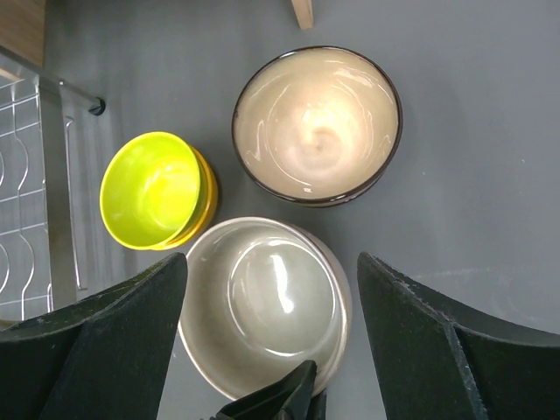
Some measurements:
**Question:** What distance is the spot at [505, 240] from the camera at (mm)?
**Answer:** 308 mm

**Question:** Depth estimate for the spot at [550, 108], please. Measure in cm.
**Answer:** 31.1 cm

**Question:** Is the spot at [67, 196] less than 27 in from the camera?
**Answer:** Yes

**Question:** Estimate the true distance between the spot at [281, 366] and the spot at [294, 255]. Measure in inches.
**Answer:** 3.7 in

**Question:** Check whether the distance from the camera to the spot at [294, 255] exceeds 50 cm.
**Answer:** No

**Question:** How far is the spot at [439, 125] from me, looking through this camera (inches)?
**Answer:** 13.2 in

